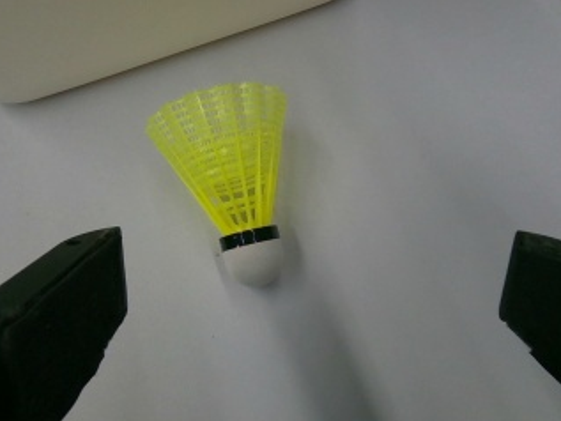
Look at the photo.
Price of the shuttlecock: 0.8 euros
Prompt: Work out which of point (317, 328) and point (107, 68) is closer to the camera.
Response: The nearer one is point (317, 328).

Prompt: Looking at this photo, what's the depth of point (126, 324)?
Response: I'd estimate 17.4 centimeters.

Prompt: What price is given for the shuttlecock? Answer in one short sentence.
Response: The shuttlecock costs 0.8 euros.

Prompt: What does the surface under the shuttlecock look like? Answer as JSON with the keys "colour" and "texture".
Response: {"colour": "white or pale grey", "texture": "smooth"}

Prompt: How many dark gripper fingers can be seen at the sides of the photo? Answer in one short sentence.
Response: There are two dark gripper fingers in view.

Prompt: What is the range offset of point (154, 165) behind the shuttlecock @ (241, 179)?
Response: About 4.8 centimeters further away.

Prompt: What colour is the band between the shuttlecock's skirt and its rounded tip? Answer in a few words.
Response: Black

